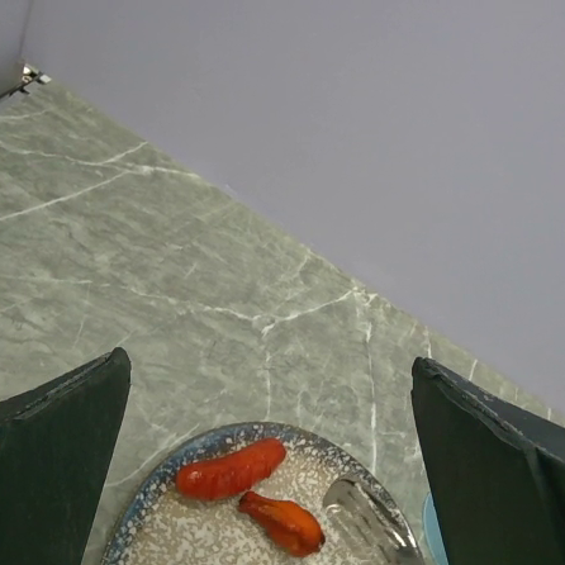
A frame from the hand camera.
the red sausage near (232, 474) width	29mm.
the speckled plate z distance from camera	331mm.
